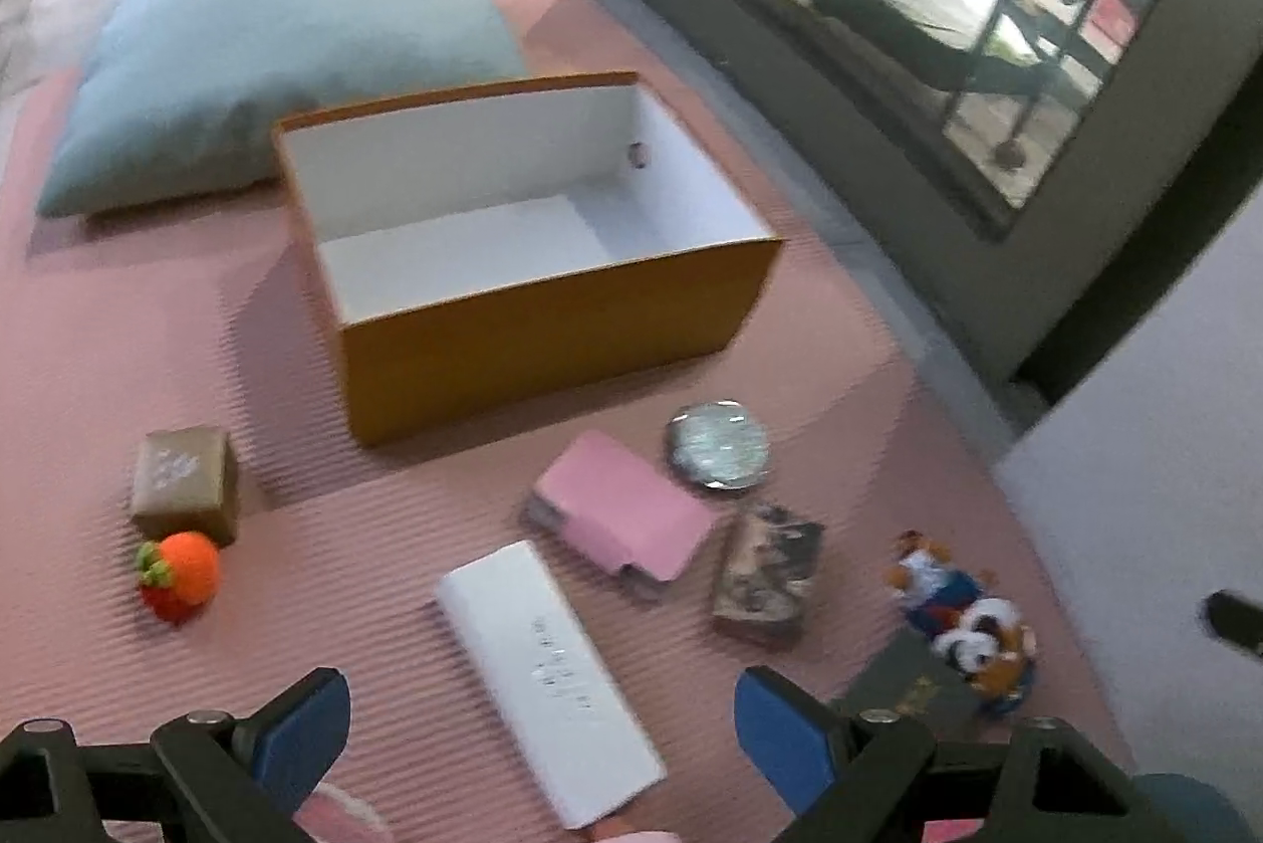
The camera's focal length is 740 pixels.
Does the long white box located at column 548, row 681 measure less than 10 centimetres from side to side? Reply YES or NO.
YES

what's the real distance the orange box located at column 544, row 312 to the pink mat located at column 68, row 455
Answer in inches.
Around 13.3 inches

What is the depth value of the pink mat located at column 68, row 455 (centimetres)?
Around 43.3 centimetres

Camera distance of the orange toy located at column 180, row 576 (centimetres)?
Around 38.8 centimetres

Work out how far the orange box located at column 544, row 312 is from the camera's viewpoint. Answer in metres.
Around 0.423 metres

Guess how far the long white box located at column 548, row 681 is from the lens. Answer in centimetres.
Around 39.9 centimetres

